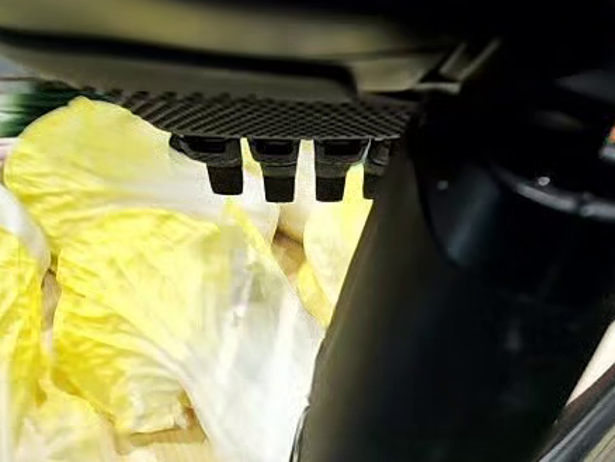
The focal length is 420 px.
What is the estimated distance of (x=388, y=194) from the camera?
57 mm

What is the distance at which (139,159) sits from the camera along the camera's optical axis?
296mm

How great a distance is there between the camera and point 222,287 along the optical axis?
8.70 inches

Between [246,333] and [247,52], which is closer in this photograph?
[247,52]

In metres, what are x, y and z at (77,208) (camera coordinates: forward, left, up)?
(0.280, 0.150, 0.015)

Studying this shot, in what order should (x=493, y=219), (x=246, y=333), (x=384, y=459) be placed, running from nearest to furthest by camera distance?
1. (x=493, y=219)
2. (x=384, y=459)
3. (x=246, y=333)

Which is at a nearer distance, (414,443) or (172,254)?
(414,443)

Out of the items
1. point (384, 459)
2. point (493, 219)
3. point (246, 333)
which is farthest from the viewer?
point (246, 333)

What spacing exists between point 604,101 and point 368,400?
51 mm

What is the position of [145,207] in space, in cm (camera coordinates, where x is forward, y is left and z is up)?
(27.8, 10.5, 1.5)

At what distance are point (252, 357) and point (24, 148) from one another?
214 mm

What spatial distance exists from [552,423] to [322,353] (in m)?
0.038

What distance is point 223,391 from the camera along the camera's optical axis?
0.644 feet

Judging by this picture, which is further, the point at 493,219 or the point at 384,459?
the point at 384,459

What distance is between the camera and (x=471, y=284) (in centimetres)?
4.9

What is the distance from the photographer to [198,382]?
199mm

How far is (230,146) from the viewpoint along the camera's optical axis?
13.7cm

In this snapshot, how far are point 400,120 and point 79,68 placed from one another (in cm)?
4.9

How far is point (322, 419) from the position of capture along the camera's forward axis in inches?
2.89

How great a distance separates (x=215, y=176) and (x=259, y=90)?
99mm

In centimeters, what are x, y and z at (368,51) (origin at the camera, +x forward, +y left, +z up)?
(5.2, -0.7, 2.2)

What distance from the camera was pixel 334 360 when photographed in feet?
0.227
